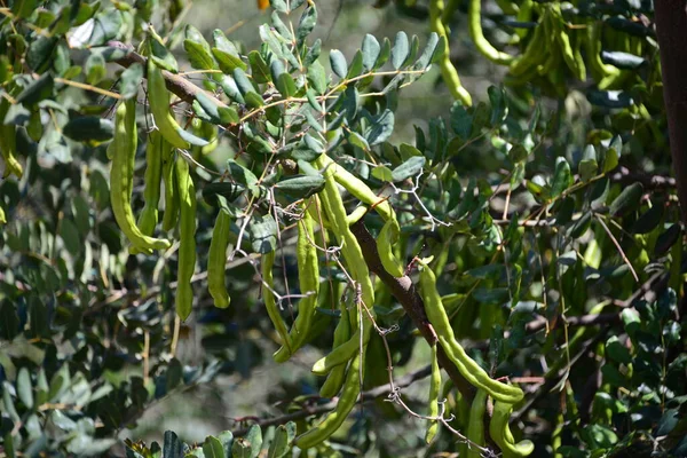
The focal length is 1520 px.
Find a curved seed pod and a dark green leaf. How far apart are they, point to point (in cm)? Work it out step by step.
Curved seed pod: at (352, 265), depth ≈ 131.1 cm
Dark green leaf: at (89, 129), depth ≈ 123.0 cm
Offset in the image plane ≈ 24.1 cm
Depth offset = 131.1 − 123.0 = 8.1 cm
Straight-line distance = √(offset in the image plane² + depth offset²) = √(24.1² + 8.1²) = 25.4 cm
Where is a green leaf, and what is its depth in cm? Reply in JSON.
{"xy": [301, 186], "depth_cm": 125.2}
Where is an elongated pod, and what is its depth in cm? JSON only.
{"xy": [186, 239], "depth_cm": 132.2}
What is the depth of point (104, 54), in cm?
117.0
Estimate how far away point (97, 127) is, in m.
1.230
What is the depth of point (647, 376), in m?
1.554
